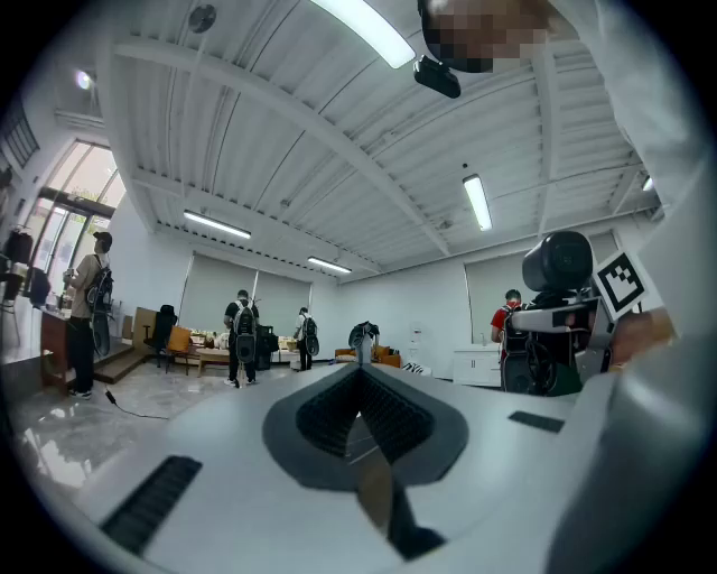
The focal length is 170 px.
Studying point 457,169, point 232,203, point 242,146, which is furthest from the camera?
point 232,203

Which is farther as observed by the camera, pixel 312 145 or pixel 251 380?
pixel 251 380

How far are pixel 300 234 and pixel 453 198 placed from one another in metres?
2.60

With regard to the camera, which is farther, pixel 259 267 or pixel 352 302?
pixel 352 302

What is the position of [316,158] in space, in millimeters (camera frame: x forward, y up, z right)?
(1598, 1369, -452)

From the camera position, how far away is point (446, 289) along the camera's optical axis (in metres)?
3.50

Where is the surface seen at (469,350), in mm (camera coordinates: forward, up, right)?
(2441, -1154, 1905)

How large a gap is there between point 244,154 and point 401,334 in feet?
14.30

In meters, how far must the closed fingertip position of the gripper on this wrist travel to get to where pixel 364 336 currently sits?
3.14

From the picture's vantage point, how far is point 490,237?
2.82 metres

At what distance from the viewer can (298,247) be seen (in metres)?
3.73

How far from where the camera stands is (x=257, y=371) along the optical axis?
10.370ft

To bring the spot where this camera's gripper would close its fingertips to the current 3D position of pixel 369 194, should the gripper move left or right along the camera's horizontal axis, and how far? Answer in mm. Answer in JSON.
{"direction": "right", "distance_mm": 150}

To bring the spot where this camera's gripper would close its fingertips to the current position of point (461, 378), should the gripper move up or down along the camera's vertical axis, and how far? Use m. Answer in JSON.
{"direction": "down", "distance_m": 1.604}

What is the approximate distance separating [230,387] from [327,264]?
299.1 cm

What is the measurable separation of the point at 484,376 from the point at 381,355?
219.3 cm

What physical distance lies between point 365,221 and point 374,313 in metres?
2.64

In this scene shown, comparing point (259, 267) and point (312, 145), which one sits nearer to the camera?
point (312, 145)

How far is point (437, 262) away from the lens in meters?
3.75

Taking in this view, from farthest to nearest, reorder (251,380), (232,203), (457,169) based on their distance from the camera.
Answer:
(251,380) > (232,203) > (457,169)

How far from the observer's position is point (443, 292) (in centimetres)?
352.7

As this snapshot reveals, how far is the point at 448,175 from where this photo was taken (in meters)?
1.69

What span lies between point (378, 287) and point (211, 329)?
4.42 metres

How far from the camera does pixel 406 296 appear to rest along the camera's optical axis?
408.3 centimetres

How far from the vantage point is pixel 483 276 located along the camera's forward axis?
3080 mm

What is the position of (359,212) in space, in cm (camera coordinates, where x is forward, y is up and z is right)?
(251.7, 108.9, 2.5)

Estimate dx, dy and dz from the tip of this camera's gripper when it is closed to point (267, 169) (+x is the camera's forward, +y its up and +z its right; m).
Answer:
(1.582, 1.425, -1.105)
